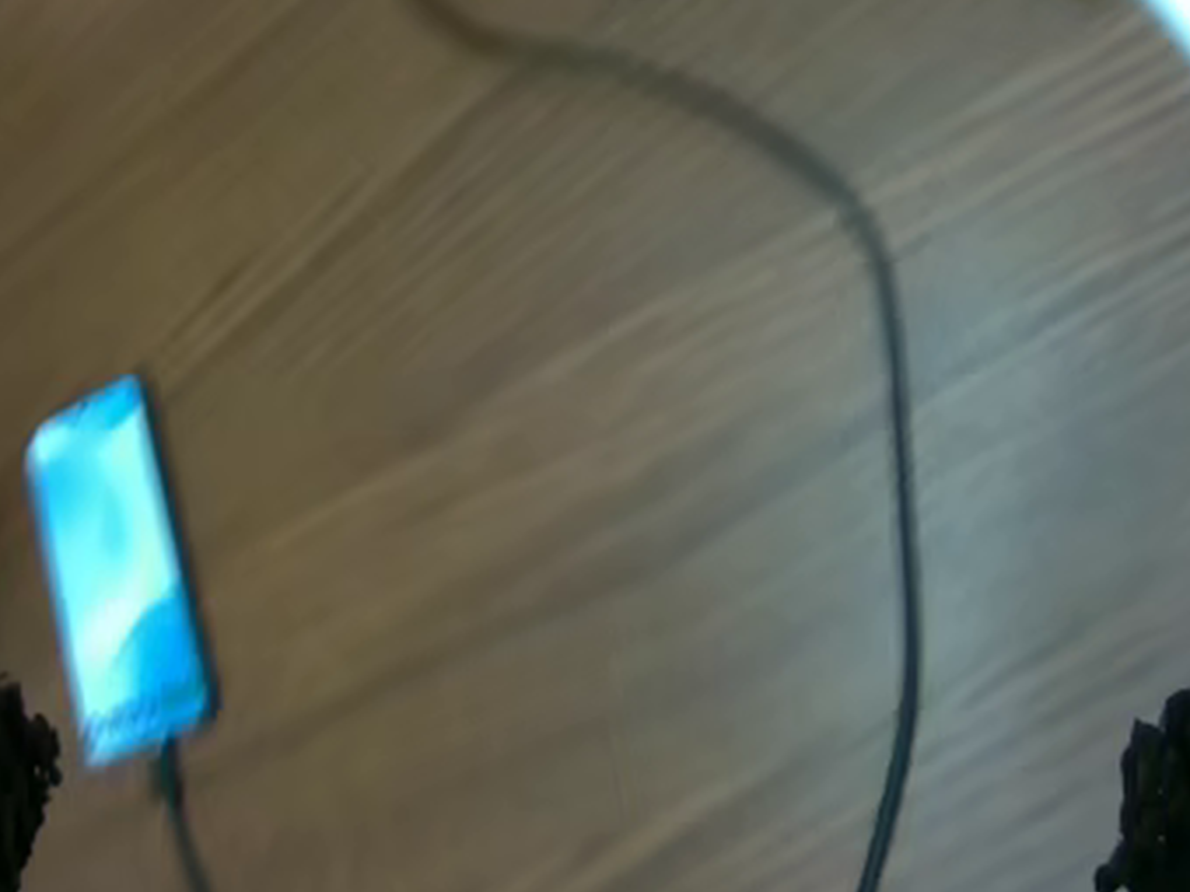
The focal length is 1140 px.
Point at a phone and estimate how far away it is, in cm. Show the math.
Position in the image: (138, 666)
Edges: (84, 399), (154, 746)
Apparent size = sqrt((154 - 84)**2 + (746 - 399)**2) = 354 px
Real size ~ 16.0 cm
Depth = focal length * real size / apparent size = 1140 * 16.0 / 354 = 51.5 cm
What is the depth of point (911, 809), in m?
0.360
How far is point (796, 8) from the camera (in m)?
0.419
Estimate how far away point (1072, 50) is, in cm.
37.5
